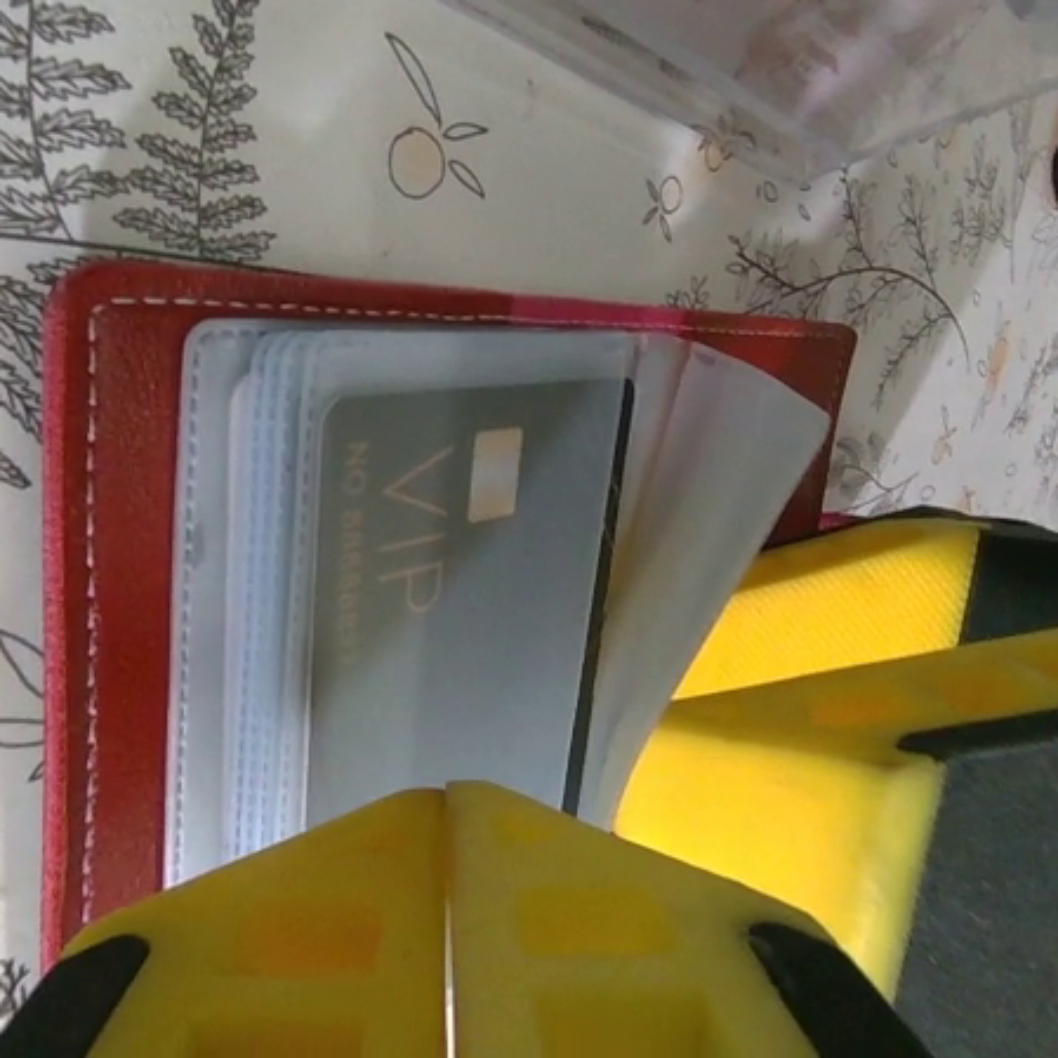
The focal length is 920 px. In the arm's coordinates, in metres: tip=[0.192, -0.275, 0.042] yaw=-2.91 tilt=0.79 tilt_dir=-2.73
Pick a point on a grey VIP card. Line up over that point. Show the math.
Grey VIP card: pixel (465, 503)
Spot straight below the gripper: (338, 759)
Offset right in the image: about 0.021 m
Offset up in the image: about 0.027 m
Image right, in the arm's axes = (cos(yaw), sin(yaw)) = (cos(-2.91), sin(-2.91)) = (-0.973, -0.230)
Image up, in the arm's axes = (-sin(yaw), cos(yaw)) = (0.230, -0.973)
Move = offset right * image right + offset up * image up = 0.021 * (-0.973, -0.230) + 0.027 * (0.230, -0.973) = (-0.014, -0.031) m
Goal = tip + move = (0.192, -0.275) + (-0.014, -0.031) = (0.178, -0.306) m
Length of the move = sqrt((-0.014)^2 + (-0.031)^2) = 0.034 m
Lined up before the move (within 0.02 m)? 0.034 >= 0.02, so no
